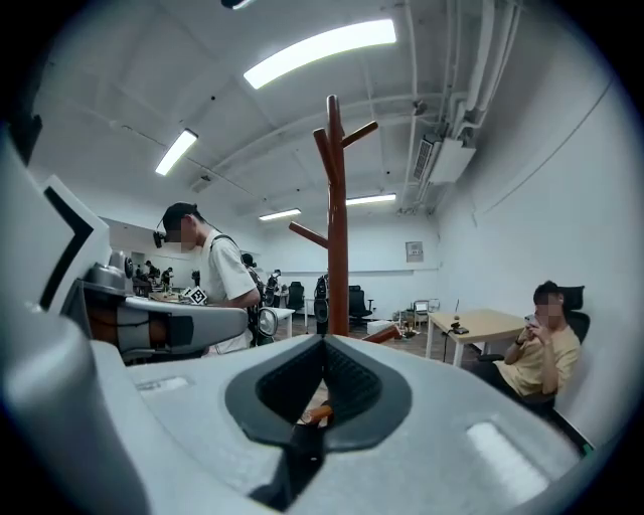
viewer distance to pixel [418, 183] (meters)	2.72
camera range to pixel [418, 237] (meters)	3.77
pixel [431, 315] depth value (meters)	1.74
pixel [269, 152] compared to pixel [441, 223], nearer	pixel [269, 152]
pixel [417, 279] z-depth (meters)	3.69
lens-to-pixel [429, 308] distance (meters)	3.39
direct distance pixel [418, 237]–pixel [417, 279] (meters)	1.13
